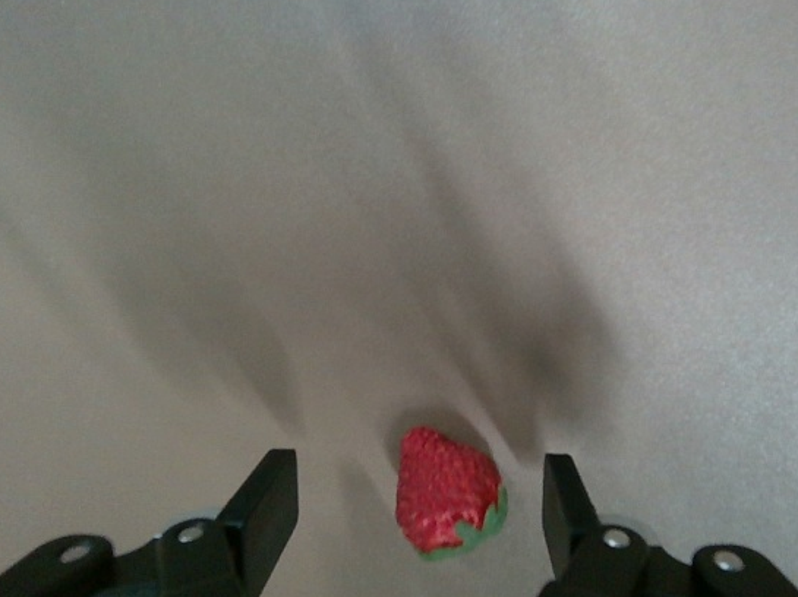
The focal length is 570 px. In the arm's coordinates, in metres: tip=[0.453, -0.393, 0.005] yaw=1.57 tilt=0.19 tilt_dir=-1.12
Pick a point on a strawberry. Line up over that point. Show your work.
Strawberry: pixel (447, 489)
Spot straight below the gripper: (420, 497)
Error right in the image ≈ 0.009 m
Error up in the image ≈ 0.008 m
Image right, in the arm's axes = (cos(yaw), sin(yaw)) = (cos(1.57), sin(1.57)) = (0.001, 1.000)
Image up, in the arm's axes = (-sin(yaw), cos(yaw)) = (-1.000, 0.001)
Move = error right × image right + error up × image up = 0.009 × (0.001, 1.000) + 0.008 × (-1.000, 0.001) = (-0.008, 0.009) m
Goal = tip + move = (0.453, -0.393) + (-0.008, 0.009) = (0.445, -0.384) m
Length of the move = √((-0.008)² + 0.009²) = 0.012 m
Already lined up (within 0.02 m)? 0.012 < 0.02, so yes
